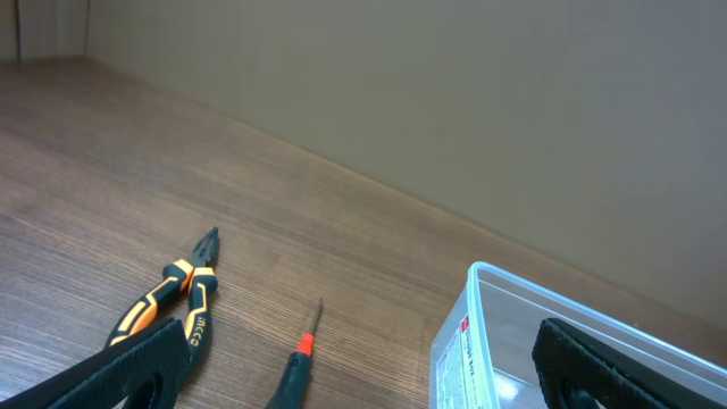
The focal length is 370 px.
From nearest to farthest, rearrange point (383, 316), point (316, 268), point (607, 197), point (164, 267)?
point (164, 267)
point (383, 316)
point (316, 268)
point (607, 197)

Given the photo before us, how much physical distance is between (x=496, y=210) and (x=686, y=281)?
355mm

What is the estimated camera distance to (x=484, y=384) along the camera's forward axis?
200 mm

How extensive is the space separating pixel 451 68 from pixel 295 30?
0.242 m

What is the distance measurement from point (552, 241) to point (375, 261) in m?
0.377

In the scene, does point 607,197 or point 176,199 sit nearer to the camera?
point 176,199

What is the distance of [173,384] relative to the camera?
0.089 metres

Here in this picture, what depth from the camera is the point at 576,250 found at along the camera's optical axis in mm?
641

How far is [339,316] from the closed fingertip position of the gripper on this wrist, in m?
0.253

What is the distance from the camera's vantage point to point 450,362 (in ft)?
0.888

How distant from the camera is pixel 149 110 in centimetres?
53.7

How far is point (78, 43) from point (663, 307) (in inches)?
43.46

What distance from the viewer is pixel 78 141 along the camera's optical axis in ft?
1.349

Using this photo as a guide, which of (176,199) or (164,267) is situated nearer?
(164,267)

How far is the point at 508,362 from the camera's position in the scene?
1.130ft

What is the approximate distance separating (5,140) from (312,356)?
0.376 metres

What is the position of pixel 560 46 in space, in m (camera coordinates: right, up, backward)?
(0.274, 0.224, -0.513)

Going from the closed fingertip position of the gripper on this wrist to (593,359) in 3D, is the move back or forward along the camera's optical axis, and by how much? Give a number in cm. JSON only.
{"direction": "back", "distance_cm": 2.3}

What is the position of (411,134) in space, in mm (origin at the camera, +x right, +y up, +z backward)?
(75, 115, -599)

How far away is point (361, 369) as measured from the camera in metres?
0.298

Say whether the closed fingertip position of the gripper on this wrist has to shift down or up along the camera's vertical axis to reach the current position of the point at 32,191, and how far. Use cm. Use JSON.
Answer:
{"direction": "up", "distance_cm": 4.6}

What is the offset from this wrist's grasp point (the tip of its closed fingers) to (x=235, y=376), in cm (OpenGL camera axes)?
(-8.9, -8.5, -15.8)

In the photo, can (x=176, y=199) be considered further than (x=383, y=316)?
Yes

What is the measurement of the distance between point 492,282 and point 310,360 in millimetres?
159

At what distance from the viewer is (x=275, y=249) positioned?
383mm

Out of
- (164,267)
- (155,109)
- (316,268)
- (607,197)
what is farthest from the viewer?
(607,197)

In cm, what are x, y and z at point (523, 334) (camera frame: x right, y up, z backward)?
(14.1, -11.6, -32.8)
